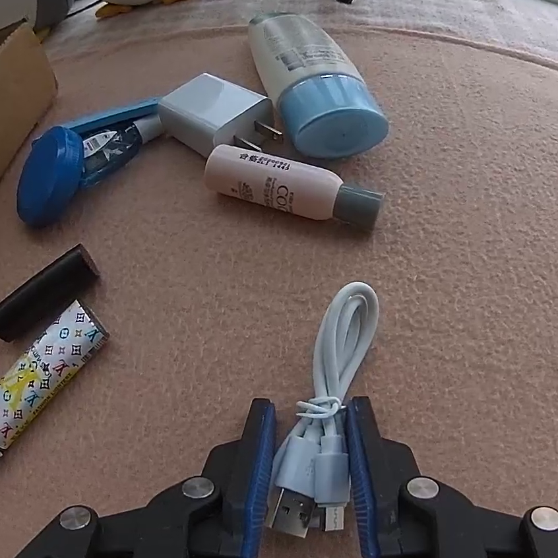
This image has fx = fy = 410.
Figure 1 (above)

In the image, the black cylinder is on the left.
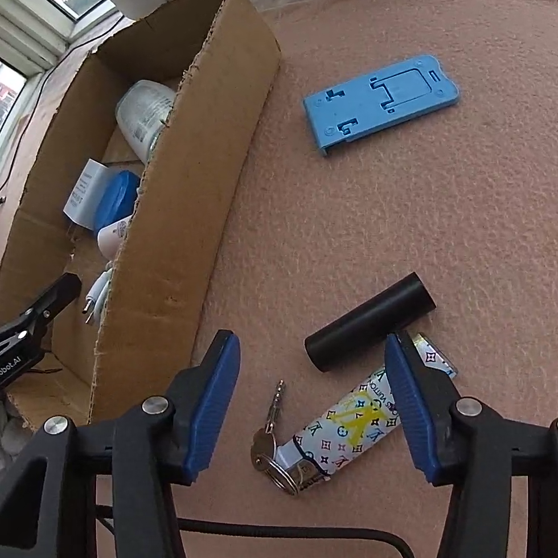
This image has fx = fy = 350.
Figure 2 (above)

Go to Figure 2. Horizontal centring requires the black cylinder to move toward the left.
